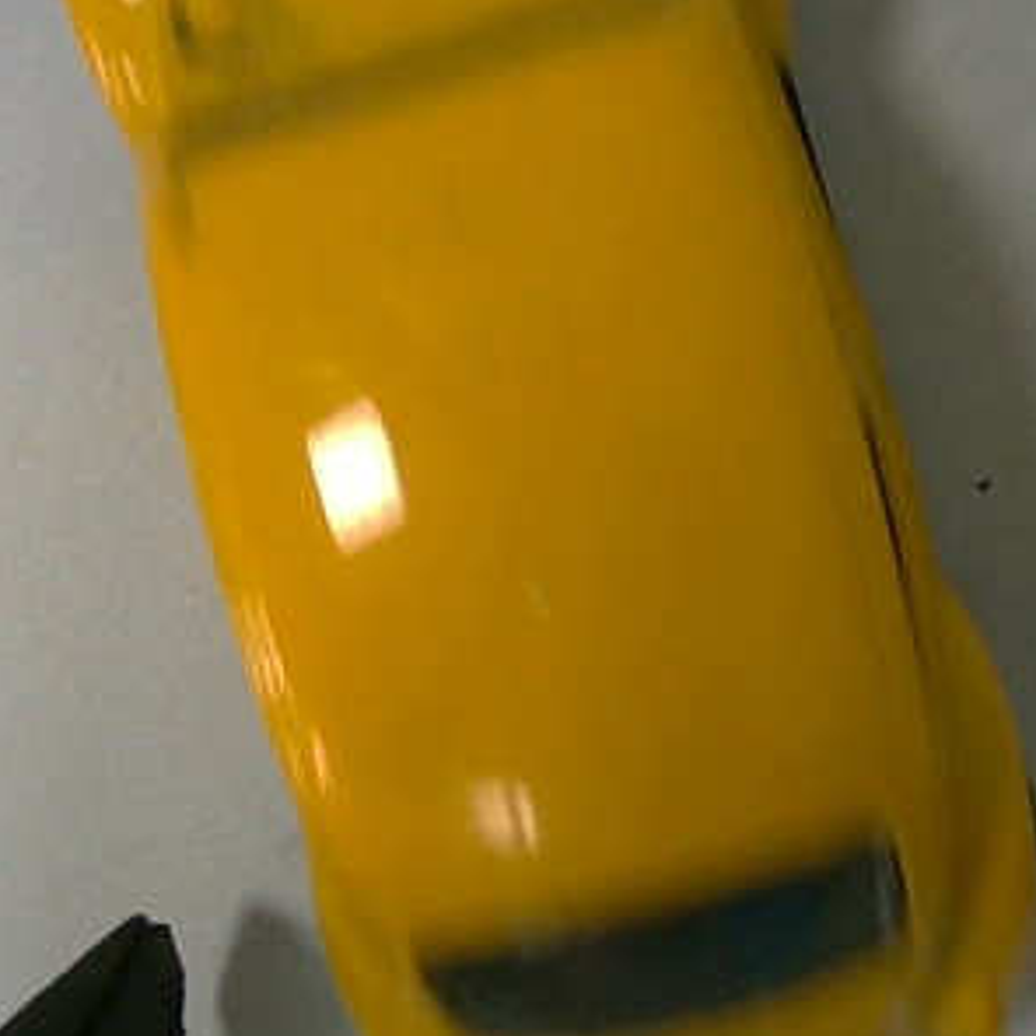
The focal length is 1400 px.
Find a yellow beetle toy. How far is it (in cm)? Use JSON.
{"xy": [505, 435], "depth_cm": 7.2}
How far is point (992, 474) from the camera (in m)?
0.099
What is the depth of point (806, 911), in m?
0.075
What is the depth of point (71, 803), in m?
0.107
